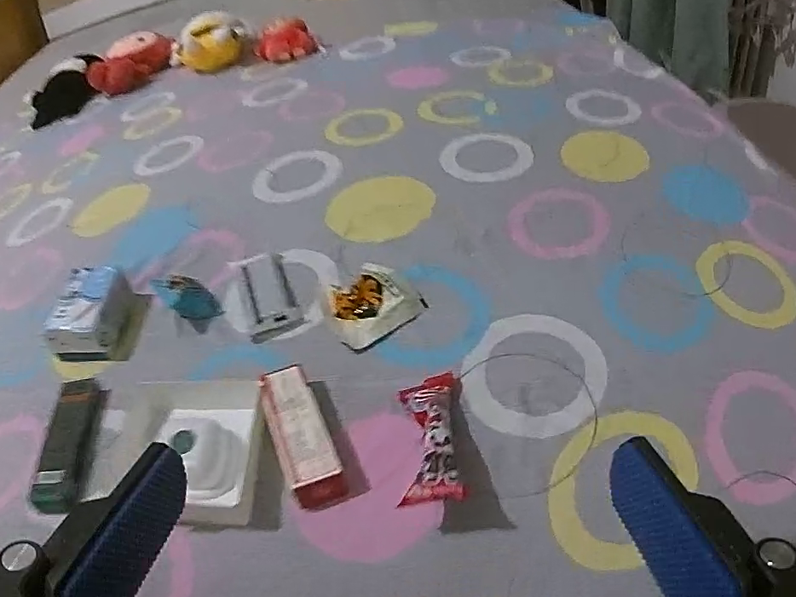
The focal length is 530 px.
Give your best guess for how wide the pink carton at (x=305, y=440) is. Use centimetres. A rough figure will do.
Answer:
About 4 cm.
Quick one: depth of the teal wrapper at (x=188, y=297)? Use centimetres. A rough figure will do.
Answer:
Roughly 42 cm.
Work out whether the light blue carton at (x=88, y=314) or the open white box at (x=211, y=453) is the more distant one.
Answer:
Looks like the light blue carton.
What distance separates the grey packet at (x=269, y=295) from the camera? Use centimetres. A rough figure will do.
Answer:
I'd estimate 43 cm.
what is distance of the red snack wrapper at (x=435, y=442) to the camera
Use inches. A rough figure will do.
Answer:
Roughly 12 in from the viewpoint.
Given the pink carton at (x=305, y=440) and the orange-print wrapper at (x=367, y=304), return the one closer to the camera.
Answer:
The pink carton is nearer.
